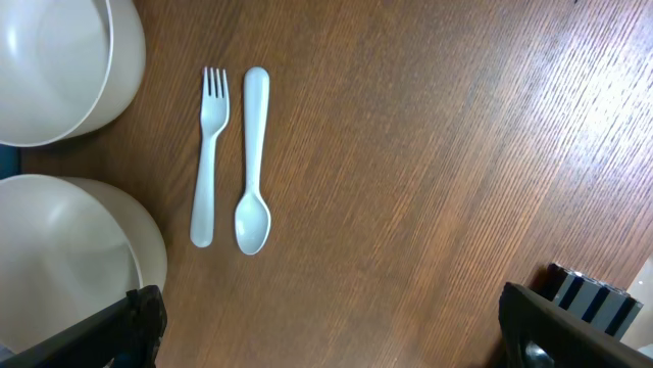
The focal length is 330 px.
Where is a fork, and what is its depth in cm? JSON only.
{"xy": [214, 116], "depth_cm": 28.8}
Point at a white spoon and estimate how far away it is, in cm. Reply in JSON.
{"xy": [252, 213], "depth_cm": 29.5}
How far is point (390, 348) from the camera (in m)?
0.307
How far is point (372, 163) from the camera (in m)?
0.282
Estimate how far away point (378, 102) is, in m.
0.274
